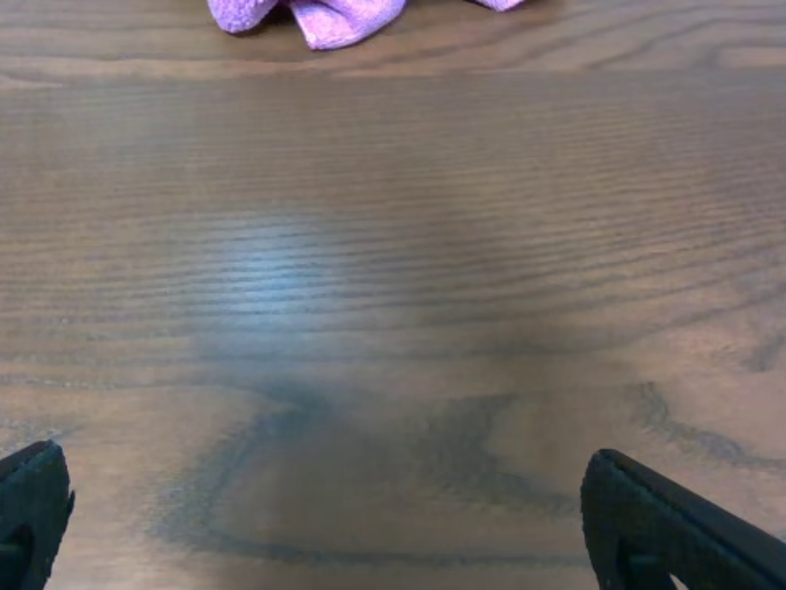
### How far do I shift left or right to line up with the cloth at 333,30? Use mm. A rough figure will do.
6 mm to the right

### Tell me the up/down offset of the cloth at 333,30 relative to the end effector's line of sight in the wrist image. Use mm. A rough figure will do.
81 mm up

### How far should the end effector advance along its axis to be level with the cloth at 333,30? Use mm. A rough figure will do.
around 245 mm

